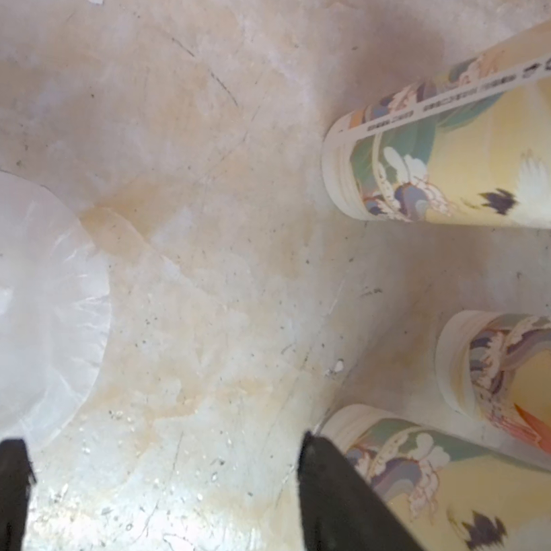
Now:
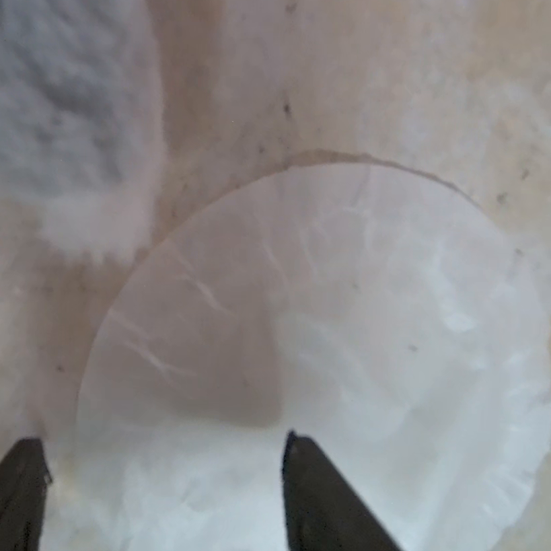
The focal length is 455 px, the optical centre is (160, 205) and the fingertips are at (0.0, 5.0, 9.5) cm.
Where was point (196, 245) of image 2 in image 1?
out of view
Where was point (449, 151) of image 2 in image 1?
out of view
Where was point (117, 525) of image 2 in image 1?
out of view
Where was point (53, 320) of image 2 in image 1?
out of view
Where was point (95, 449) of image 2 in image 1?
out of view
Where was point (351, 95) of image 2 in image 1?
out of view
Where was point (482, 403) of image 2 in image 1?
[53, 268]
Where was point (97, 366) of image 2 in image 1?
out of view
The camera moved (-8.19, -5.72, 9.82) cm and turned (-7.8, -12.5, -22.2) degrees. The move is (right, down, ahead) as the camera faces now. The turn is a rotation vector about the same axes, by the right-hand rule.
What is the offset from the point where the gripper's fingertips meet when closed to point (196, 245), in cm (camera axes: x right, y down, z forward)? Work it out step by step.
Match in image 1: out of view, so can't triangulate
Depth by eye ≈ 9.8 cm
Right of the camera = (x - centre x) × depth / focal length = (196 - 160) × 9.8 / 455 = 0.8 cm
Down from the camera = (y - centre y) × depth / focal length = (245 - 205) × 9.8 / 455 = 0.9 cm
From the fingertips = (right, down, depth) - fingertips = (0.8, 0.9, 9.8) - (0.0, 5.0, 9.5) = (0.8, -4.1, 0.3) cm
Would the fingertips close on that exact spot? no
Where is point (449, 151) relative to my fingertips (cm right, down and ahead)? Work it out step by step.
Match in image 1: out of view, so can't triangulate
Depth by eye ≈ 10.2 cm
Right of the camera = (x - centre x) × depth / focal length = (449 - 160) × 10.2 / 455 = 6.5 cm
Down from the camera = (y - centre y) × depth / focal length = (151 - 205) × 10.2 / 455 = -1.2 cm
From the fingertips = (right, down, depth) - fingertips = (6.5, -1.2, 10.2) - (0.0, 5.0, 9.5) = (6.5, -6.2, 0.7) cm
Would the fingertips close on that exact spot? no
